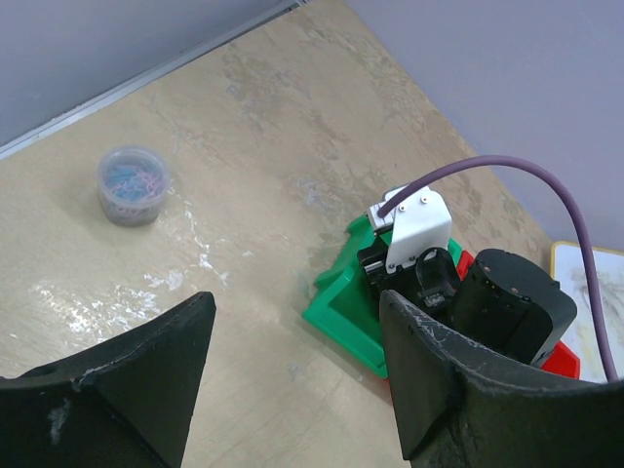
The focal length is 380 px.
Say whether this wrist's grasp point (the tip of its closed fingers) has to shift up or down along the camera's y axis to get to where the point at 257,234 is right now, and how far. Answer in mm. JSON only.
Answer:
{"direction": "up", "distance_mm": 28}

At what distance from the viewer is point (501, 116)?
634 mm

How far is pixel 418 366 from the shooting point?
0.316 feet

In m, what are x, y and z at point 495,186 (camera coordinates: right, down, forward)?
(0.325, -0.092, 0.686)

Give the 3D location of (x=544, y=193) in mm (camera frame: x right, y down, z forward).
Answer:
(410, -79, 677)

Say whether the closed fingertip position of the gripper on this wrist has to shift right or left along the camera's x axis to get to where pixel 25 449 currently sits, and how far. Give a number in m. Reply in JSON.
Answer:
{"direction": "left", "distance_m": 0.034}

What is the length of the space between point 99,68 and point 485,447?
472 millimetres

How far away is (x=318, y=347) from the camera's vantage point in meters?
0.422

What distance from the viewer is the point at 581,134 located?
0.585 meters

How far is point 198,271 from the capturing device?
38.7 centimetres

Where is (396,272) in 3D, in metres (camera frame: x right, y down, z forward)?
(0.074, 0.033, 0.353)

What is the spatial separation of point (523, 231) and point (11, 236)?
0.732 m

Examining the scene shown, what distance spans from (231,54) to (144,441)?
1.663 ft

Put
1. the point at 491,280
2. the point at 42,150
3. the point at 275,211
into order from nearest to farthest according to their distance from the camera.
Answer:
the point at 491,280
the point at 42,150
the point at 275,211

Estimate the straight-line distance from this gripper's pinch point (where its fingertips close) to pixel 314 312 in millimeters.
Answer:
250

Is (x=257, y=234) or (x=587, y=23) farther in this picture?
(x=587, y=23)

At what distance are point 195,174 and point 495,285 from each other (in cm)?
32.1

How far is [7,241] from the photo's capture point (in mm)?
318

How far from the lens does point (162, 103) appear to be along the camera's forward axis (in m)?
0.427

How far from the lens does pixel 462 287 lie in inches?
10.98

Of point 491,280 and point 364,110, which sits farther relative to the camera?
point 364,110

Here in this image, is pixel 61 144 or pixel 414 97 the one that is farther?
pixel 414 97

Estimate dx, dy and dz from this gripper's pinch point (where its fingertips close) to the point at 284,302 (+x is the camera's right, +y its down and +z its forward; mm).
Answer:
(-28, 47, 272)

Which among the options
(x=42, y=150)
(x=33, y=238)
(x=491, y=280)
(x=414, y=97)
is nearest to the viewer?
(x=491, y=280)

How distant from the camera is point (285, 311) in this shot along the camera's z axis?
41.7cm

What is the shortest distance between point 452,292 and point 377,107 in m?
0.366

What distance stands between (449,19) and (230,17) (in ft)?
1.096
